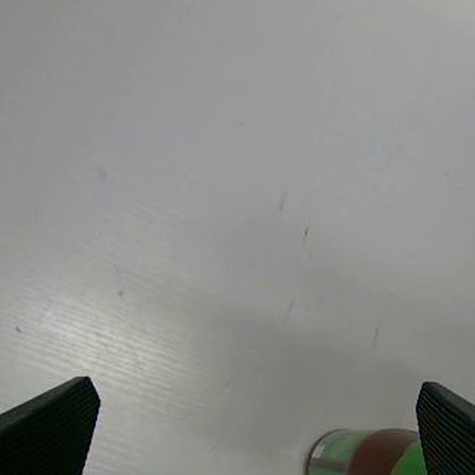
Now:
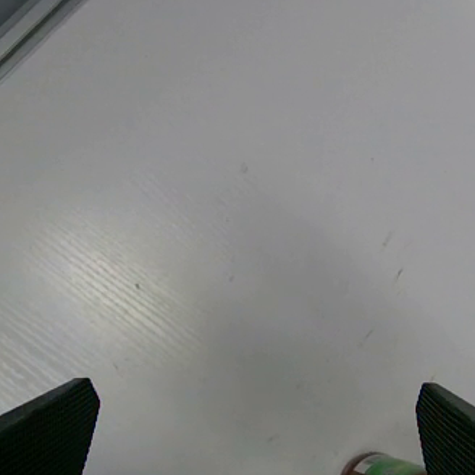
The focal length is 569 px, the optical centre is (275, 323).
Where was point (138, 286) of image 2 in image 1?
[22, 329]
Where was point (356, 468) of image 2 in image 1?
[314, 453]
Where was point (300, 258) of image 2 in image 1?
[192, 248]
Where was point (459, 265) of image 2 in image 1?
[371, 205]
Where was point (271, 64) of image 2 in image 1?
[104, 58]
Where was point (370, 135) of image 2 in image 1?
[232, 99]
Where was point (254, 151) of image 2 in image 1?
[110, 152]
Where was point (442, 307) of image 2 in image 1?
[365, 255]
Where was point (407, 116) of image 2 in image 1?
[268, 68]
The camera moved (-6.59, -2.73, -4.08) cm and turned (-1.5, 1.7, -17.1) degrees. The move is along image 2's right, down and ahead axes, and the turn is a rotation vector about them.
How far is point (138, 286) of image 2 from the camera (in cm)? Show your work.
Match in image 1: (22, 329)
Lens distortion: small
Without the rotation = (22, 329) rotated by (1.5, -1.7, 17.1) degrees = (13, 236)
Parallax in x = 13 − 138 = -125 px
Pixels from centre = 13 − 275 = -262 px
Depth = (focal length × move right − pixels from centre × move ahead) ÷ parallax = (569 × (-6.59) − (-262) × (-4.08)) ÷ (-125) = (-3749.71 − 1068.96) ÷ (-125) = -4818.67 ÷ (-125) = 38.5 cm
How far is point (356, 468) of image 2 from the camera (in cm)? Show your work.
Match in image 1: (314, 453)
Lens distortion: small
Without the rotation = (314, 453) rotated by (1.5, -1.7, 17.1) degrees = (260, 441)
Parallax in x = 260 − 356 = -96 px
Pixels from centre = 260 − 275 = -15 px
Depth = (focal length × move right − pixels from centre × move ahead) ÷ parallax = (569 × (-6.59) − (-15) × (-4.08)) ÷ (-96) = (-3749.71 − 61.2) ÷ (-96) = -3810.91 ÷ (-96) = 39.7 cm
